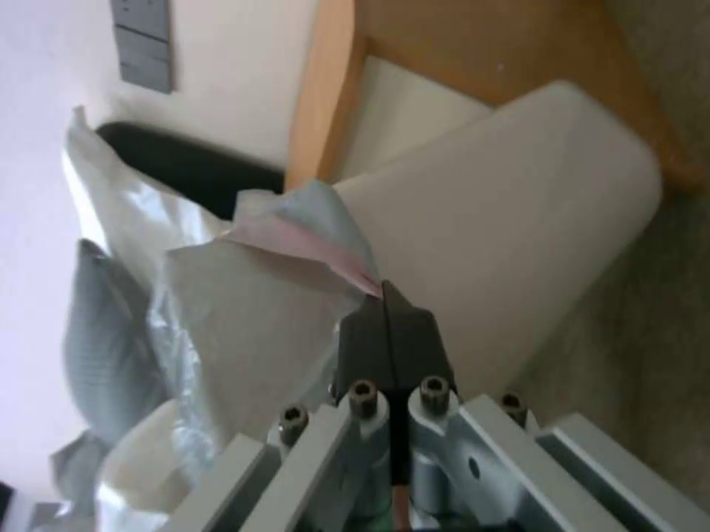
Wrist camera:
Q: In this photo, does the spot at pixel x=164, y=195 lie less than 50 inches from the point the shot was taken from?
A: Yes
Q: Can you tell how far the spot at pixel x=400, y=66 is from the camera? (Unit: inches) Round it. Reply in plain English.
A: Seen from the camera, the spot at pixel x=400, y=66 lies at a depth of 12 inches.
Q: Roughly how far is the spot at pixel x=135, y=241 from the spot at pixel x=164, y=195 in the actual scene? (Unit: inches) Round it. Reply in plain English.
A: As the crow flies, the spot at pixel x=135, y=241 to the spot at pixel x=164, y=195 is 3 inches.
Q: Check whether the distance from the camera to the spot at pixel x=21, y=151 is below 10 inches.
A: No
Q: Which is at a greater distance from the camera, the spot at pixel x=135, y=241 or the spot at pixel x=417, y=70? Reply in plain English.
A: Between the spot at pixel x=135, y=241 and the spot at pixel x=417, y=70, the more distant from the lens is the spot at pixel x=135, y=241.
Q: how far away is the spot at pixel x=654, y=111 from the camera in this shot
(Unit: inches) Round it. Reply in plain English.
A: Seen from the camera, the spot at pixel x=654, y=111 lies at a depth of 18 inches.
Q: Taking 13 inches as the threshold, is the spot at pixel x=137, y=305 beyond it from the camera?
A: Yes
